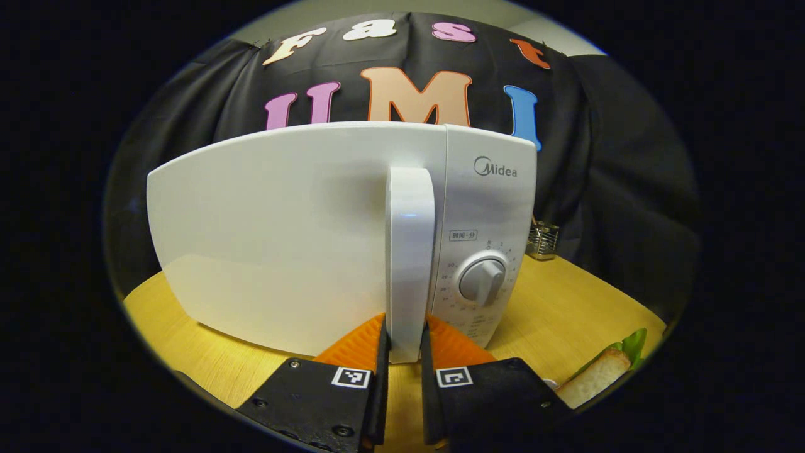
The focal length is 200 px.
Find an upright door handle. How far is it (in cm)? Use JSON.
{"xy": [410, 251], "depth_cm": 8.6}
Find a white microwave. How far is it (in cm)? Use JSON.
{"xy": [283, 233], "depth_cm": 10.9}
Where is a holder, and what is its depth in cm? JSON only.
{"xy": [544, 239], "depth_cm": 44.2}
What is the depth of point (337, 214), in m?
0.109
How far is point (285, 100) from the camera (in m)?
0.461
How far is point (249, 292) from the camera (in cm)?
12.2
